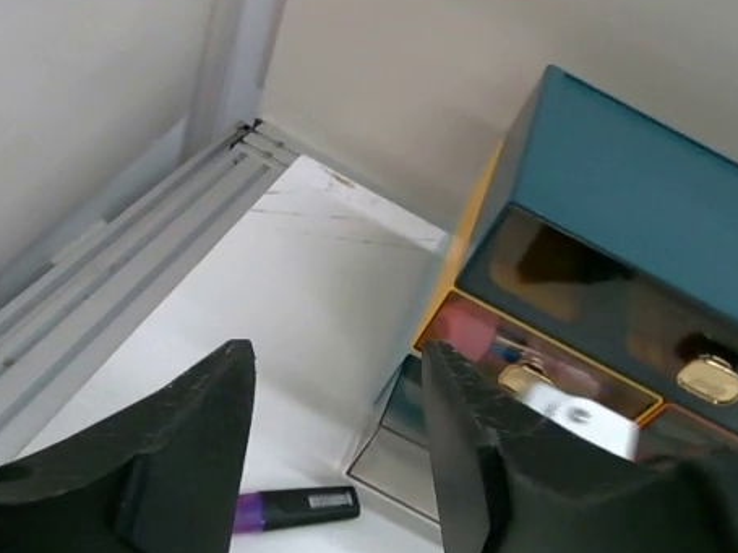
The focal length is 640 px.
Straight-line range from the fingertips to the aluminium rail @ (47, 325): 17 inches.
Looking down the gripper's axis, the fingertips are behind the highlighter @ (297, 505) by 3 inches.
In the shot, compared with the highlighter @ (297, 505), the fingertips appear higher.
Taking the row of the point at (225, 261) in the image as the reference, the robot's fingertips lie below it.
